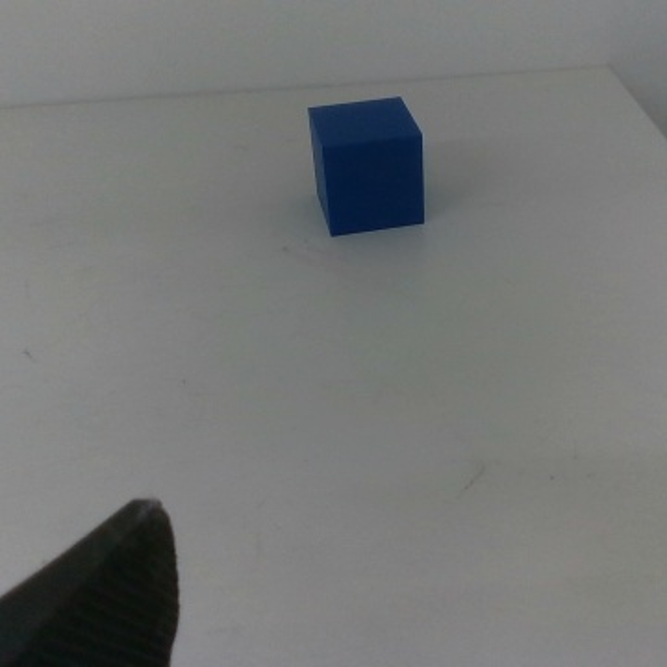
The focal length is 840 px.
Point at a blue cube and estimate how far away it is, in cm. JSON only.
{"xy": [367, 138], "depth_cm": 42.0}
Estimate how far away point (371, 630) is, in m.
0.255
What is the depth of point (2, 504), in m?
0.304
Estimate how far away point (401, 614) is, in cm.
26.0
